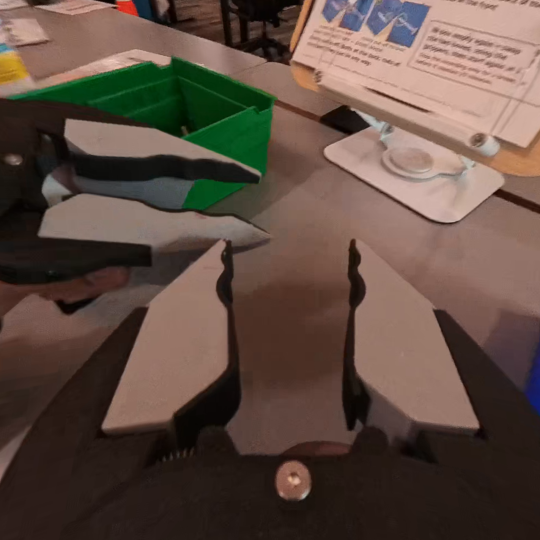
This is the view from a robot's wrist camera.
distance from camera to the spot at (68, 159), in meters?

Maybe 0.16 meters.

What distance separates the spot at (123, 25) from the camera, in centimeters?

Depth: 95 centimeters.

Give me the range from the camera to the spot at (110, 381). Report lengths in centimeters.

7 centimeters from the camera.

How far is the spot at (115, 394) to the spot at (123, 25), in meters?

roughly 1.23 meters

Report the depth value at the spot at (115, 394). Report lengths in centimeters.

The spot at (115, 394) sits about 7 centimeters away.

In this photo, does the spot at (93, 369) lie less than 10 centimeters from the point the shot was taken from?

yes

